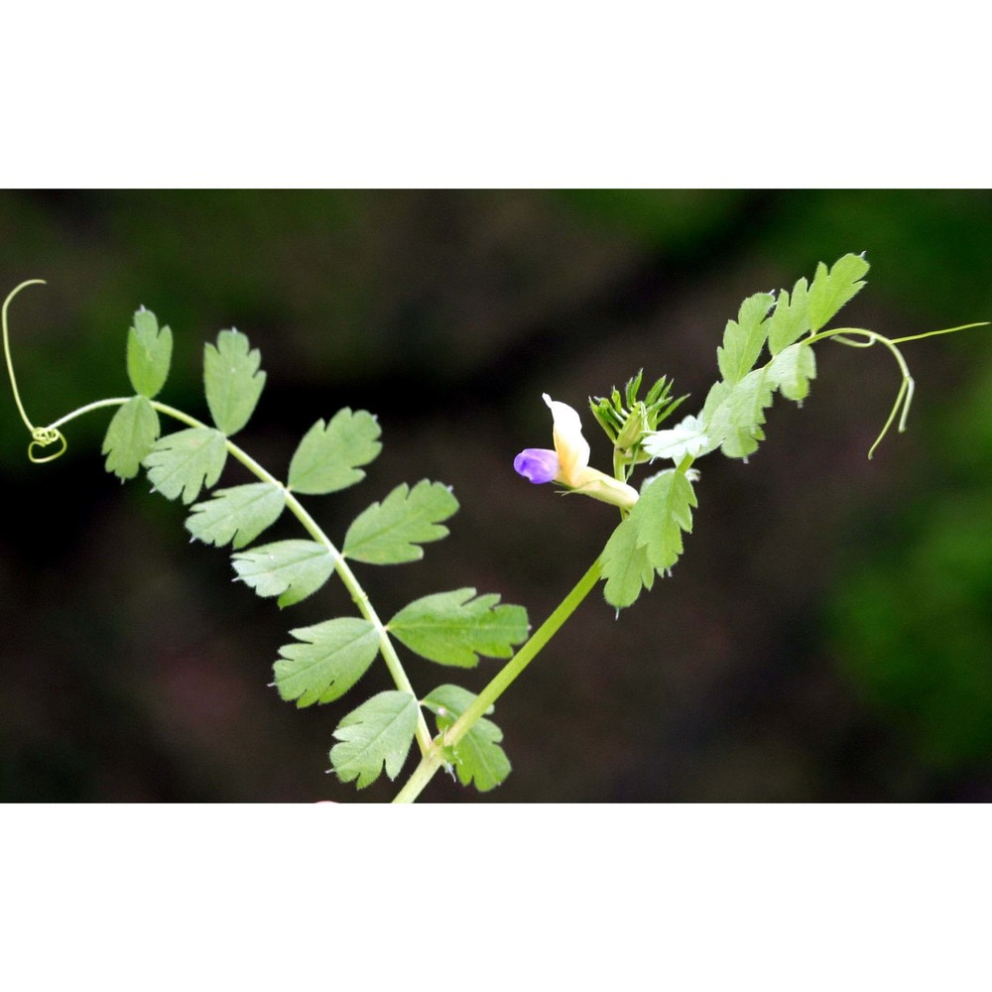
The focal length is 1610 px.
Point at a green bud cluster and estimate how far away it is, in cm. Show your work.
Position in the image: (633, 419)
Edge pixels: (614, 468), (662, 376)
Span in the image = sqrt((662 - 614)^2 + (468 - 376)^2) = 104 px
True span ≈ 1.2 cm
Depth = focal length * true span / span in the image = 1610 * 1.2 / 104 = 18.6 cm
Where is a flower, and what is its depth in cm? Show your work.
Position in the image: (571, 461)
Edge pixels: (542, 395), (628, 509)
Span in the image = sqrt((628 - 542)^2 + (509 - 395)^2) = 143 px
True span ≈ 1.7 cm
Depth = focal length * true span / span in the image = 1610 * 1.7 / 143 = 19.1 cm
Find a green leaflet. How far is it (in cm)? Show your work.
Position in the image: (459, 627)
Edge pixels: (387, 627), (529, 628)
Span in the image = sqrt((529 - 387)^2 + (628 - 627)^2) = 142 px
True span ≈ 1.8 cm
Depth = focal length * true span / span in the image = 1610 * 1.8 / 142 = 20.4 cm
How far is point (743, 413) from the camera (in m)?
0.180
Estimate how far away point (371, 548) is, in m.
0.207
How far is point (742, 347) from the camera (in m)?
0.189
